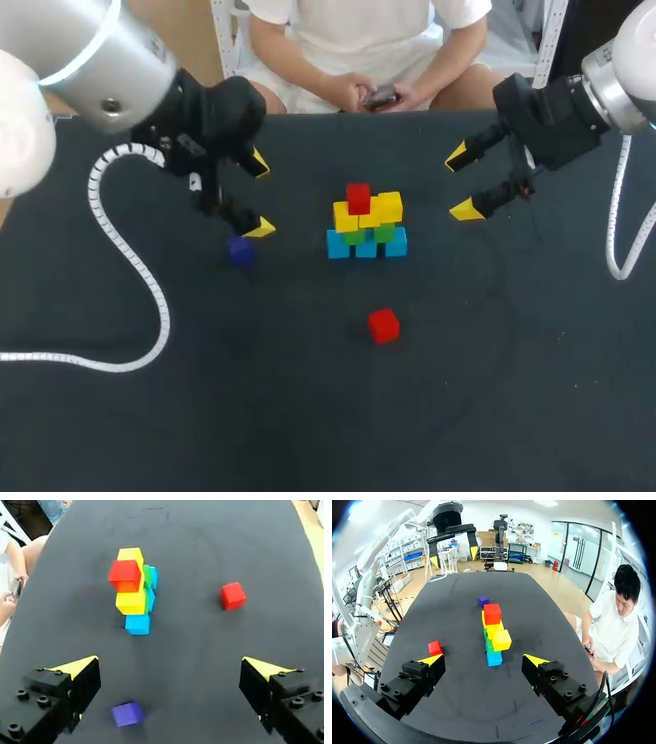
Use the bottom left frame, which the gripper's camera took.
Prompt: Kindly provide the distance between pixel (269, 621) and pixel (207, 525). In centimetres, please.
Response: Approximately 24.2 centimetres

Prompt: Kindly provide the distance between the purple cube at (128, 712) and pixel (177, 593). In centimetres, please.
Response: Approximately 20.9 centimetres

Prompt: Kindly provide the distance between pixel (294, 695) and pixel (32, 633). In centimetres, please.
Response: Approximately 43.4 centimetres

Prompt: Kindly provide the distance between pixel (65, 639) and pixel (191, 530). In centimetres, please.
Response: Approximately 33.8 centimetres

Prompt: Which sits further from the lens, pixel (294, 695) or the purple cube at (128, 712)?
Response: The purple cube at (128, 712)

Prompt: Under 20 centimetres from the camera, pixel (32, 633)? Write 1 for yes and 0 for no.
Response: 0

Prompt: From the camera's point of view, which is nearer: pixel (269, 621) or pixel (191, 530)?
Response: Pixel (269, 621)

Prompt: please estimate depth for pixel (177, 593)
In centimetres, please.
Response: Approximately 33.3 centimetres

